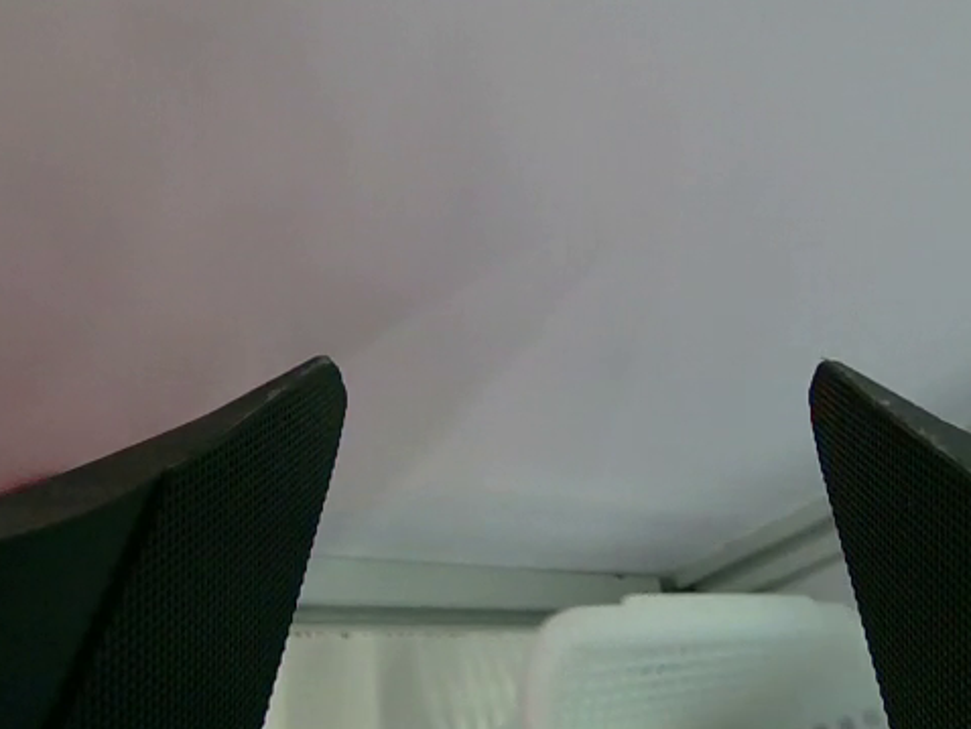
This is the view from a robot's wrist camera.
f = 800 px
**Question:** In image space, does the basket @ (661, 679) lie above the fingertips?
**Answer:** No.

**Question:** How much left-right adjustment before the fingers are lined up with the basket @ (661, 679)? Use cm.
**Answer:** Right: 3.6 cm.

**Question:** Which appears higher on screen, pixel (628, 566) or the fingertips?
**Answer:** The fingertips.

